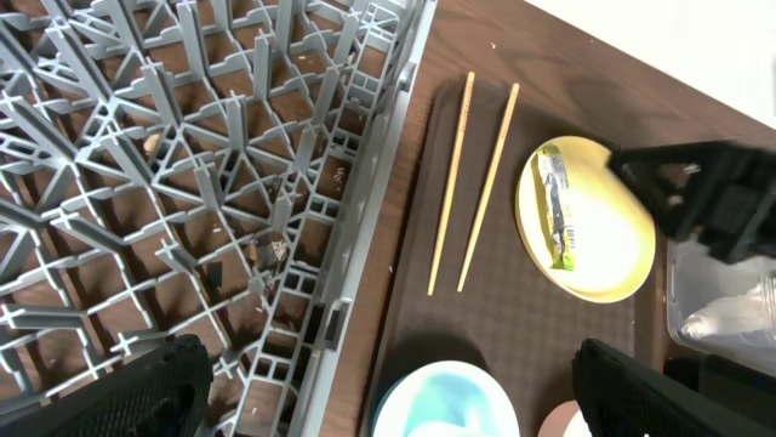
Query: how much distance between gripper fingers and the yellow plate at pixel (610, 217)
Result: about 17.3 in
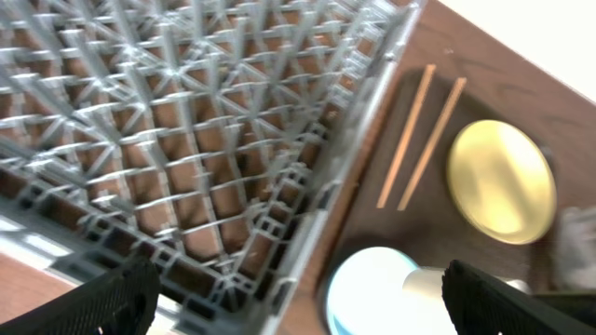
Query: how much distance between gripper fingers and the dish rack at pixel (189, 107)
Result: about 11.9 in
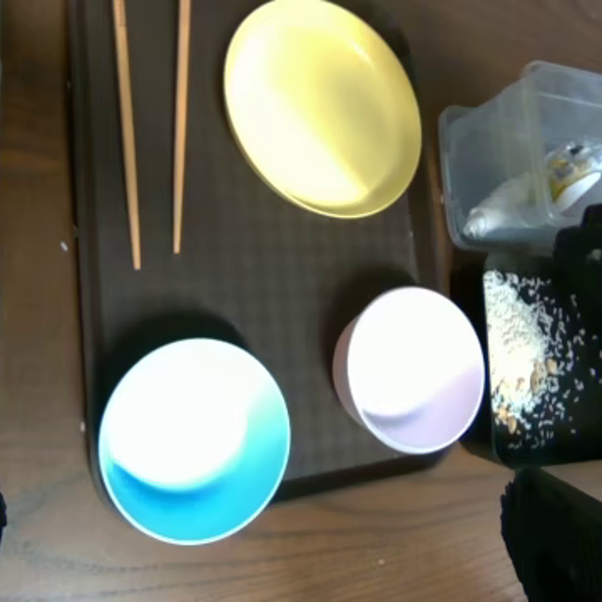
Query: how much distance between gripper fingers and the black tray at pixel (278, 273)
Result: about 12.8 in
